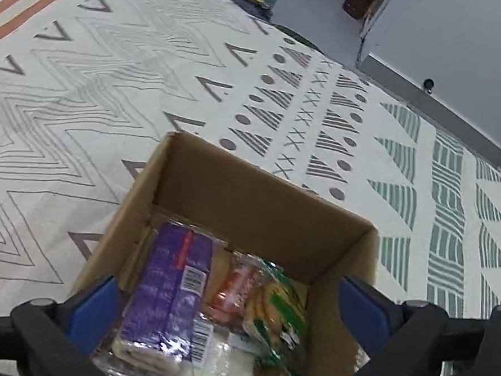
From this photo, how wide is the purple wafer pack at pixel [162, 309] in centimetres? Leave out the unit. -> 4.0
